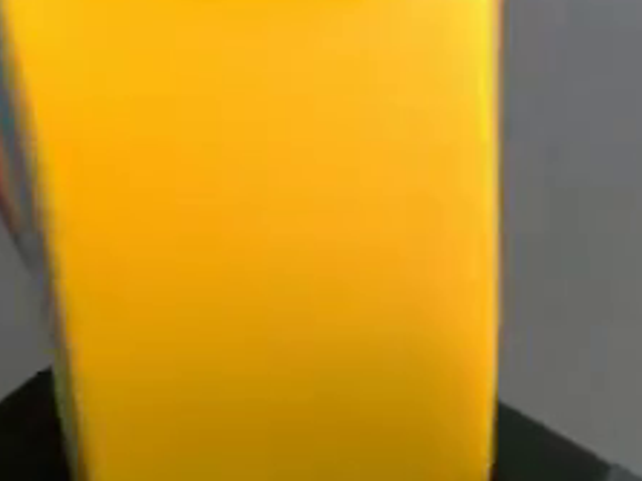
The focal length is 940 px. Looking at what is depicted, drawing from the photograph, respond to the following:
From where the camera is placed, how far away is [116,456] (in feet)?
0.21

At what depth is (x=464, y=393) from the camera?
71mm

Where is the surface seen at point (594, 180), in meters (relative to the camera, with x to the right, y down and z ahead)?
(0.041, -0.009, 0.152)

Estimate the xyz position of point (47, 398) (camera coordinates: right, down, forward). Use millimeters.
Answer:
(-26, 15, 86)

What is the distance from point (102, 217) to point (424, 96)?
0.88 inches

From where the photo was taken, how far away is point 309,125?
0.199ft

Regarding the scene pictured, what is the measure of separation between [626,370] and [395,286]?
0.10 m

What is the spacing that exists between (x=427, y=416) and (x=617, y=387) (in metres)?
0.09

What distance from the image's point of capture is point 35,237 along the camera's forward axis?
0.06 m

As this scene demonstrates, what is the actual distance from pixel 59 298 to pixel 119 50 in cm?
1.7

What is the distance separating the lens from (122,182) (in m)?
0.06

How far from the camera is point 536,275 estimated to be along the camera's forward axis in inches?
5.88

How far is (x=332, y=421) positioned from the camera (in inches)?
2.70

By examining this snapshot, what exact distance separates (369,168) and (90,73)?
1.9 centimetres

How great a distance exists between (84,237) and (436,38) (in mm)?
26

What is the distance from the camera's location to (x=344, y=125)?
0.06 meters

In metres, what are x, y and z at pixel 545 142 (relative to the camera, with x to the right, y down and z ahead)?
(0.033, -0.015, 0.150)

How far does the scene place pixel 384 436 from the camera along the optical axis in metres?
0.07
